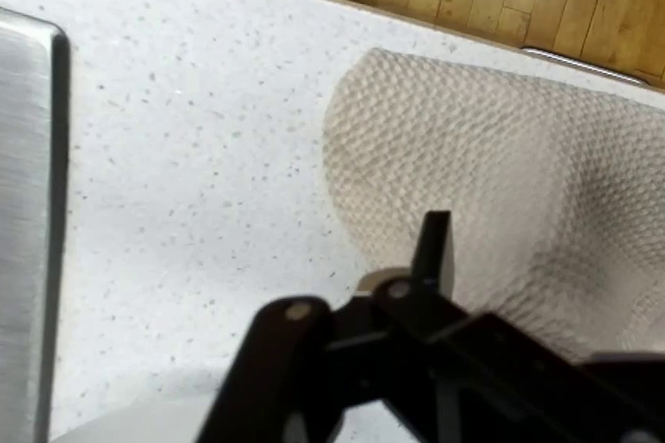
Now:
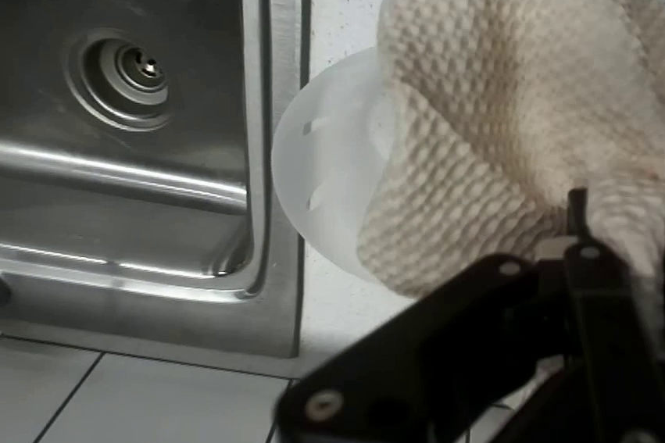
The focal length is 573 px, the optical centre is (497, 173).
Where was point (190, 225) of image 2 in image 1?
out of view
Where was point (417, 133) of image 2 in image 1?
moved
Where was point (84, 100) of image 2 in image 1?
out of view
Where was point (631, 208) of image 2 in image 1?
moved
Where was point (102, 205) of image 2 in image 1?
out of view
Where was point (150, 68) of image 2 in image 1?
out of view
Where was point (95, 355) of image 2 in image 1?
out of view
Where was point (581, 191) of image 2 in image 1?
moved
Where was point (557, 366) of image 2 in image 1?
on the gripper
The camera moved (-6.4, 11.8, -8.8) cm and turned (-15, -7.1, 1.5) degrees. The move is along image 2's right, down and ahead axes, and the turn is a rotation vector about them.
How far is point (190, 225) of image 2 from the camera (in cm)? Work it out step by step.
In image 1: out of view, so can't triangulate
Depth by eye: about 57.5 cm
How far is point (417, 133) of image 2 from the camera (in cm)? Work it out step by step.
In image 1: it moved, so can't triangulate
Depth by eye: about 16.1 cm
